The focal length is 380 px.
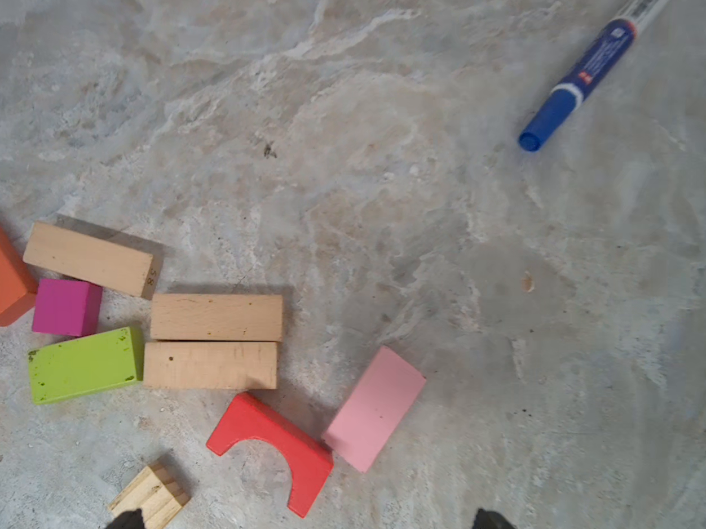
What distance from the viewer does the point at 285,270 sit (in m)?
0.232

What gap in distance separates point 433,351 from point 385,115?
14.3 cm

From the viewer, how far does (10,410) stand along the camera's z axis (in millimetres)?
194

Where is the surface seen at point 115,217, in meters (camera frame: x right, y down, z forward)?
(-0.151, -0.028, 0.229)

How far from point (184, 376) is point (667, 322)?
0.932ft

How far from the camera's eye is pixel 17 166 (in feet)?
0.753

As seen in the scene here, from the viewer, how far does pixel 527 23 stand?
11.21 inches

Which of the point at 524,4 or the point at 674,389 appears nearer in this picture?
the point at 674,389

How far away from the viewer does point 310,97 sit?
25.9 cm

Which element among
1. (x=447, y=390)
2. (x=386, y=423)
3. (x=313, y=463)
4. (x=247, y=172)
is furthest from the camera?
(x=247, y=172)

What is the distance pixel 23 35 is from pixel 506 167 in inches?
12.94

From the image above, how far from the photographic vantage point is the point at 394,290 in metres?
0.235

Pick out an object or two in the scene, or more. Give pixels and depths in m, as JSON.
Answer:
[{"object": "small grooved block", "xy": [153, 490], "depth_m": 0.181}]

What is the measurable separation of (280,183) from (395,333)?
11.3cm

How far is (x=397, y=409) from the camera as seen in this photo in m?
0.203

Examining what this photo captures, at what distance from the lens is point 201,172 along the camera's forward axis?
24.1 centimetres

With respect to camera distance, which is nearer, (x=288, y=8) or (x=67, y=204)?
(x=67, y=204)

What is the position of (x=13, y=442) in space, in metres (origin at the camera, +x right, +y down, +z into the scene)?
(-0.201, 0.097, 0.190)
